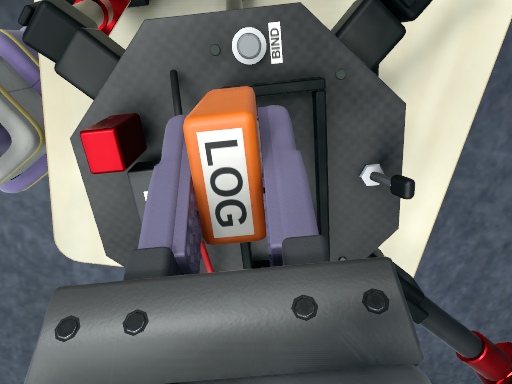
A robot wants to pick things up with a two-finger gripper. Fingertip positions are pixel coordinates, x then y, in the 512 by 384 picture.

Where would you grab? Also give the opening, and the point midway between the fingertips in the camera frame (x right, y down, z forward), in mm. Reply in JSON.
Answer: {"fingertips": [[378, 200], [383, 148]], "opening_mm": 33, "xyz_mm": [73, -10, 210]}

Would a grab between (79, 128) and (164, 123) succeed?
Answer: Yes

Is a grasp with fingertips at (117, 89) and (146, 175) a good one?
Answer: Yes

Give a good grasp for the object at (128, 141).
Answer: [[77, 148], [172, 129]]

